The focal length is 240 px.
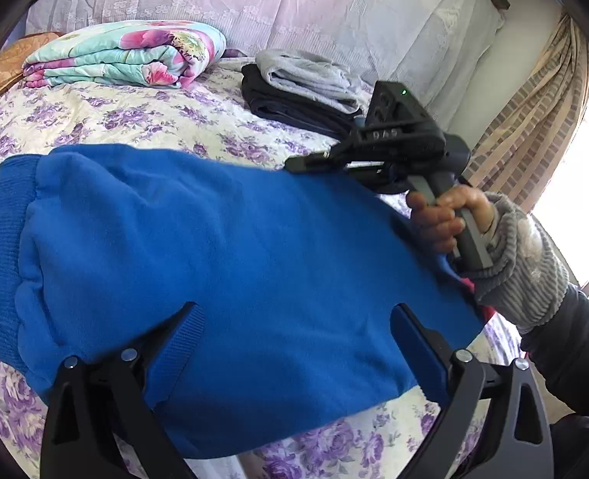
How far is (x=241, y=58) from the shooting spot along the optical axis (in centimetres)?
57.6

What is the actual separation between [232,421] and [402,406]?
4.71 inches

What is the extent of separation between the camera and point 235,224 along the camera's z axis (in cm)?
13.7

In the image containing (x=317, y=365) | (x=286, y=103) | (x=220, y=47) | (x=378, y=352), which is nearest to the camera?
(x=317, y=365)

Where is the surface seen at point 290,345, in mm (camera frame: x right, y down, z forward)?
(-2, 55, 115)

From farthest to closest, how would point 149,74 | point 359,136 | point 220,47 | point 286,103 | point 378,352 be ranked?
1. point 220,47
2. point 286,103
3. point 149,74
4. point 359,136
5. point 378,352

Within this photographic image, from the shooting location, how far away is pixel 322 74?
0.395 meters

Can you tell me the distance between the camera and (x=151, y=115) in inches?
8.39

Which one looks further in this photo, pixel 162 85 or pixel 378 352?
pixel 162 85

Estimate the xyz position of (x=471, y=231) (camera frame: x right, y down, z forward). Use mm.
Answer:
(165, -8, 177)

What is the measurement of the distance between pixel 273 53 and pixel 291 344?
55.4cm

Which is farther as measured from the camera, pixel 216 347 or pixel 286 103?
pixel 286 103

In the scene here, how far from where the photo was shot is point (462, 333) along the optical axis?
181 millimetres

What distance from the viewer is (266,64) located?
0.362 meters

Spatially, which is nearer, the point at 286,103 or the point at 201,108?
the point at 201,108

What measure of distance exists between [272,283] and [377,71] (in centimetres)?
88.5

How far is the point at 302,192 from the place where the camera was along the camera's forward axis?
19.3cm

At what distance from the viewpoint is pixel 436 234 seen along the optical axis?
19.1 cm

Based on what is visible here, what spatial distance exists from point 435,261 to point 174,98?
0.399 m

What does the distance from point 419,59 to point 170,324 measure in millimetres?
1060

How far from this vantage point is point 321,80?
394mm

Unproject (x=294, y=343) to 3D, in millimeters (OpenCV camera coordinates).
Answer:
(0, 55, 117)

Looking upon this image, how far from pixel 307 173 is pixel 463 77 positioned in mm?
1183
